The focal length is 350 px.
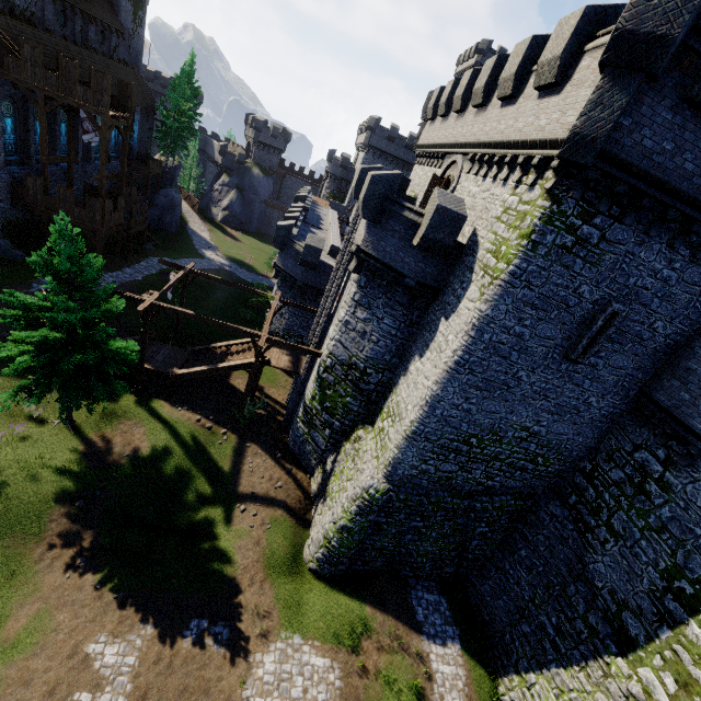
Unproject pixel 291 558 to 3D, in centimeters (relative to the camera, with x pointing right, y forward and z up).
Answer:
(-287, 1716, -1016)

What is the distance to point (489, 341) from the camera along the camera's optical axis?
12.5 m

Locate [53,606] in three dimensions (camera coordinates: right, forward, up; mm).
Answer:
(-11003, 12969, -9463)

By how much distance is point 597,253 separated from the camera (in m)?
11.1

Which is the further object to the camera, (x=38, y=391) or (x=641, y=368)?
(x=38, y=391)

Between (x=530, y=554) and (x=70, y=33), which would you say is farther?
(x=70, y=33)

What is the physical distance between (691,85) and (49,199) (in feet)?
118

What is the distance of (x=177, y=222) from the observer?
49.3 meters

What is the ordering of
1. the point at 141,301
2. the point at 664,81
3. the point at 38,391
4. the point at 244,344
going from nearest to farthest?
the point at 664,81 < the point at 38,391 < the point at 141,301 < the point at 244,344

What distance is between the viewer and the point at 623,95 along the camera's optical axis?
8.58m

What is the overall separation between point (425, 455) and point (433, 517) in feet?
12.2

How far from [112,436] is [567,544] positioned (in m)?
22.9

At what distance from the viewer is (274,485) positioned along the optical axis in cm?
1997

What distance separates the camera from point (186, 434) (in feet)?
66.3

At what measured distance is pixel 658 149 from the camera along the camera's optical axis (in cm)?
928

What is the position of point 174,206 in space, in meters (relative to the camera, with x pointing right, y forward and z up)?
(-23.39, 46.62, 19.16)

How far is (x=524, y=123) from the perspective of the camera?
484 inches

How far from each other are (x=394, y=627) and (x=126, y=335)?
80.9 ft

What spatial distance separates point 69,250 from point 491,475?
65.9 ft

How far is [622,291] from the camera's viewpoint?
11828mm

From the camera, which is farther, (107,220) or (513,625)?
(107,220)

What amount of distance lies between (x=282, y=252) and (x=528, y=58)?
64.3 feet

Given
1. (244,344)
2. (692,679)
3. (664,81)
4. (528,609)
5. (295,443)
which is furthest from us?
(244,344)
